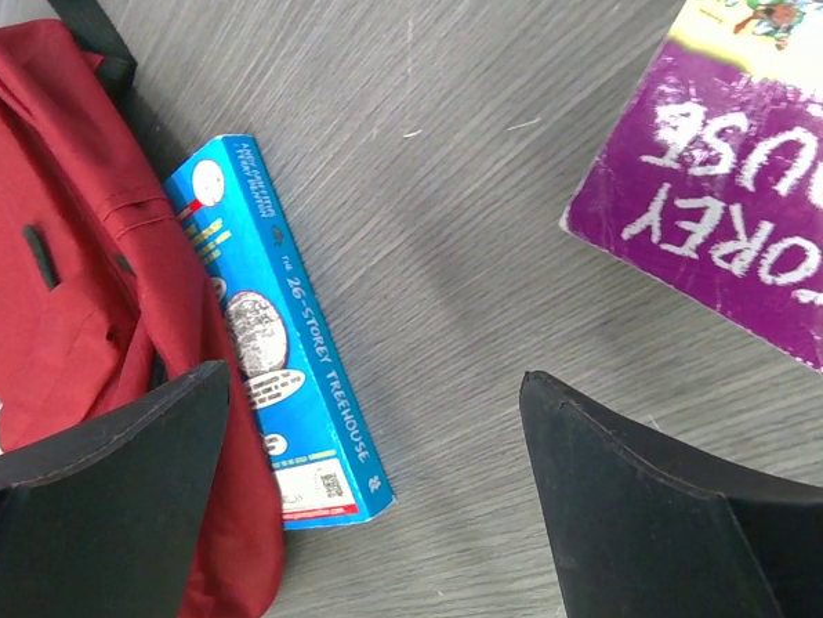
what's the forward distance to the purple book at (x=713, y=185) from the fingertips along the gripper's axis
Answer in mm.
About 29 millimetres along the axis.

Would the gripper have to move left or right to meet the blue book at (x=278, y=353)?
Left, that's it.

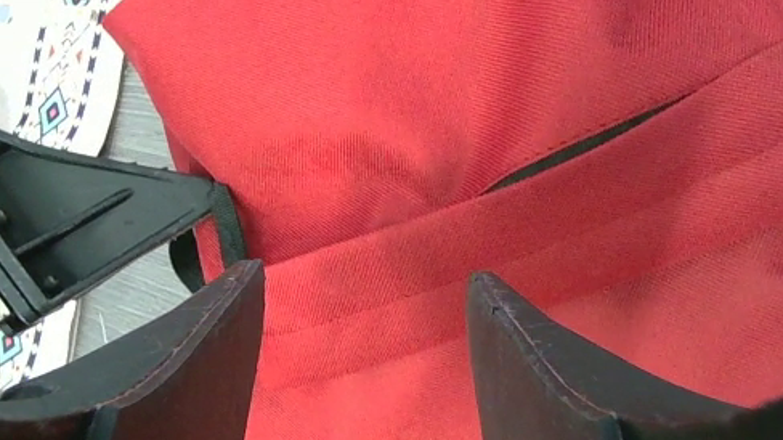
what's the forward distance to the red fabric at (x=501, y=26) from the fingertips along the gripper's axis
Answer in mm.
About 82 millimetres along the axis.

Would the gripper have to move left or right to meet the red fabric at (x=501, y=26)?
Right, that's it.

